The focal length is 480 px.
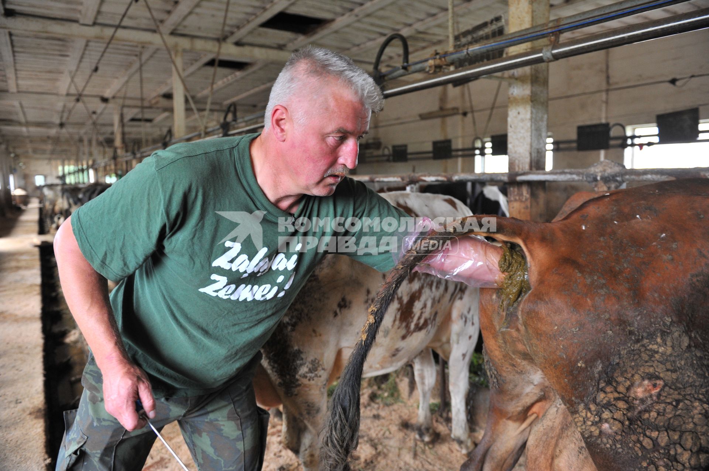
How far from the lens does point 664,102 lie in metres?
9.04

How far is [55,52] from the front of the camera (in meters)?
8.91

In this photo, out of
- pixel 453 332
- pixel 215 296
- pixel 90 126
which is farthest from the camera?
pixel 90 126

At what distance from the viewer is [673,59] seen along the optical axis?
28.8 feet

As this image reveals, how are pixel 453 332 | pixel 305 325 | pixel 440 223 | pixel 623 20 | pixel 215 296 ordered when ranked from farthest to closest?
pixel 623 20
pixel 453 332
pixel 440 223
pixel 305 325
pixel 215 296

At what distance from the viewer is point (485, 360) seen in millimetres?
1951

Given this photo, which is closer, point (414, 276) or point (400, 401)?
point (414, 276)

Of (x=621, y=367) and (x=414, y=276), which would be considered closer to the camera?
(x=621, y=367)

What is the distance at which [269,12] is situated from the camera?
6641 mm

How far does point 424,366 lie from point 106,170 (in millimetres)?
27748

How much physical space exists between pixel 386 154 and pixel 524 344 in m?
12.9

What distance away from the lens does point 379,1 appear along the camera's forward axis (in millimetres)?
6406

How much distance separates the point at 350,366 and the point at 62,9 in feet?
24.0

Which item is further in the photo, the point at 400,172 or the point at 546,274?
the point at 400,172

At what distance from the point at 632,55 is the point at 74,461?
11.0 m

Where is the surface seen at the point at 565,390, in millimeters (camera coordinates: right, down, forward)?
(630, 463, 1422)

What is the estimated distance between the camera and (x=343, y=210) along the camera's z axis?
1.80m

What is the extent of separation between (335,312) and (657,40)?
33.1 feet

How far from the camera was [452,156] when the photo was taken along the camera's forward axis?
1094cm

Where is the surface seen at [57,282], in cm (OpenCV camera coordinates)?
(-461, 73, 738)

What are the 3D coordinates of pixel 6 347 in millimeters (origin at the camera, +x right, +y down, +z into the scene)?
(-2251, 724, 3078)

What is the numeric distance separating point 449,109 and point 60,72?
363 inches

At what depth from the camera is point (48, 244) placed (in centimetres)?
914
